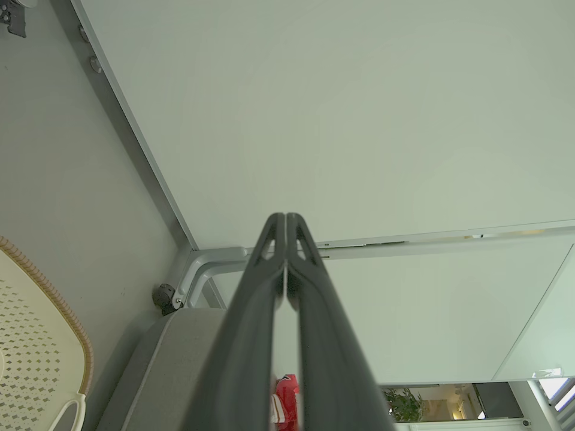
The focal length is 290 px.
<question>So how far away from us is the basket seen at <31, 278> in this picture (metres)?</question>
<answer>Looks like 0.349 m.</answer>
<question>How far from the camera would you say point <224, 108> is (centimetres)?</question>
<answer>Estimated at 65.3 cm.</answer>
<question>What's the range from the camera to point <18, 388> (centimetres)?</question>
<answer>Somewhere near 39.7 cm.</answer>
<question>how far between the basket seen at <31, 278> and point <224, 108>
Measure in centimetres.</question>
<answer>They're about 47.9 cm apart.</answer>
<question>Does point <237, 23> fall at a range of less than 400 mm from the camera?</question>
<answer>Nope</answer>
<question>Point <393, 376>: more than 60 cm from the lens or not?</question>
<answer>Yep</answer>
